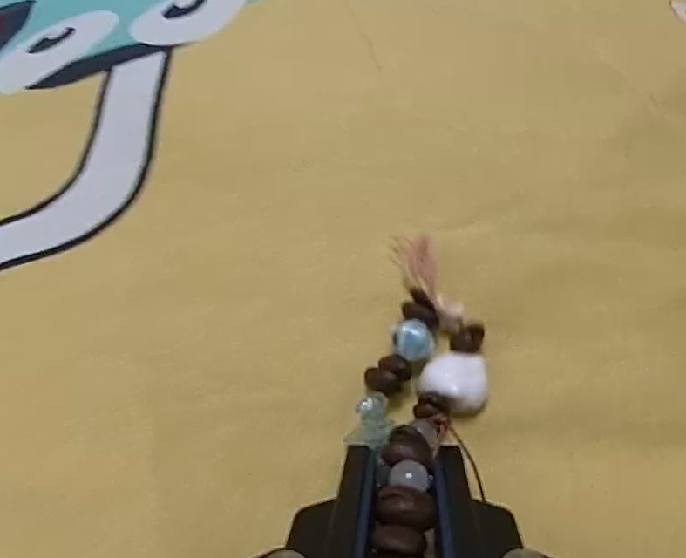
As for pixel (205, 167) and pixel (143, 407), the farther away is pixel (205, 167).
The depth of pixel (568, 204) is 0.16 m.
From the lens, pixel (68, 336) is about 0.15 m away.
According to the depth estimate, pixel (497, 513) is 0.09 m from the camera.
